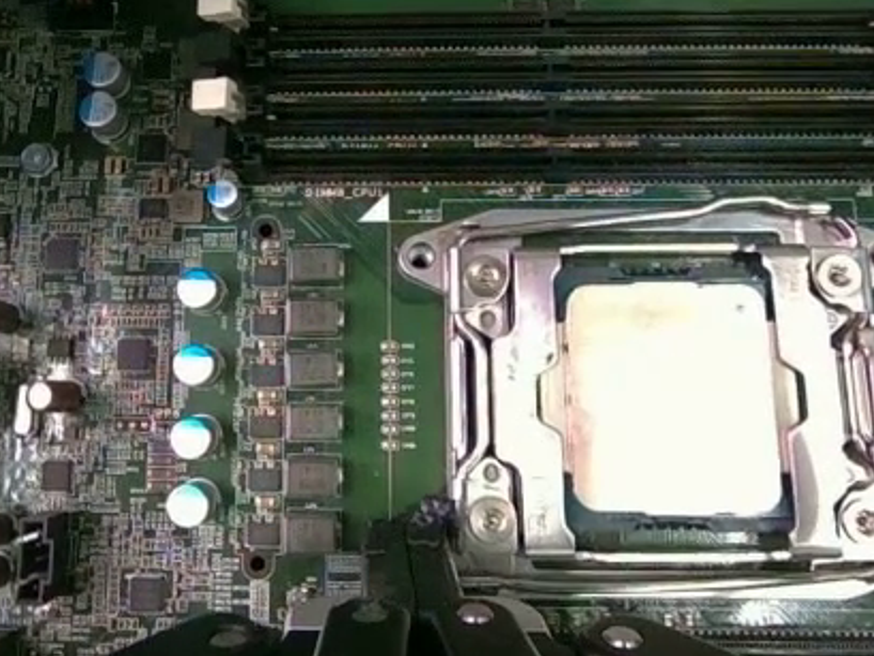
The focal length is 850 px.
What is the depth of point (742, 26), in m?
0.182
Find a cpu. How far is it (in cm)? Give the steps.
Location: (674, 398)
Opposite edges: (670, 280), (670, 516)
Span in the image = 516 - 280 = 236 px
True span ≈ 4.4 cm
Depth = focal length × true span / span in the image = 850 × 4.4 / 236 = 15.8 cm
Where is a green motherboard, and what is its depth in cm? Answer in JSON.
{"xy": [95, 347], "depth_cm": 17.5}
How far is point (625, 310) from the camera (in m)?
0.165
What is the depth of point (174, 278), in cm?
17.8
